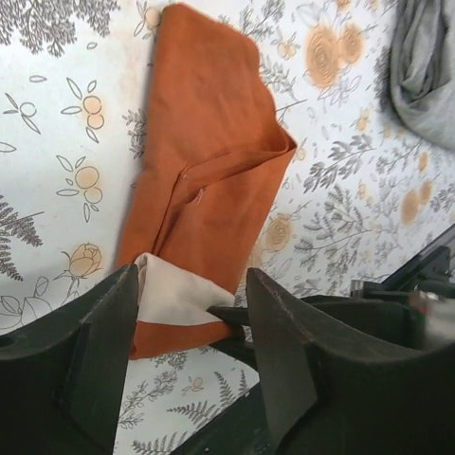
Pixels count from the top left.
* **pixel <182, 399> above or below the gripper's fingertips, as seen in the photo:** below
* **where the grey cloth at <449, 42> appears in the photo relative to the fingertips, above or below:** above
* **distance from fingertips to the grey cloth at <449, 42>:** 13.1 inches
